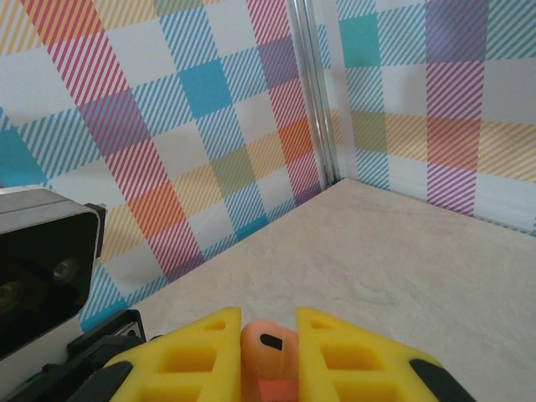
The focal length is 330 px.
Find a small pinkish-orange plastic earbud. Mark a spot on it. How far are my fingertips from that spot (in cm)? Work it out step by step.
Where the fingertips would meet: at (269, 326), depth ≈ 9.3 cm
Small pinkish-orange plastic earbud: at (269, 345), depth ≈ 8.3 cm
Ahead = object depth - fingertip depth = 8.3 - 9.3 = -1.0 cm
Right of the fingertips ≈ 0.0 cm
Down from the fingertips ≈ 0.1 cm
Total distance = sqrt(ahead^2 + right^2 + down^2) = sqrt((-1.0)^2 + 0.0^2 + 0.1^2) = 1.0 cm
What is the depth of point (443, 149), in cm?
56.8
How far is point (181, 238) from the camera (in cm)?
66.8
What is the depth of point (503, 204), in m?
0.525
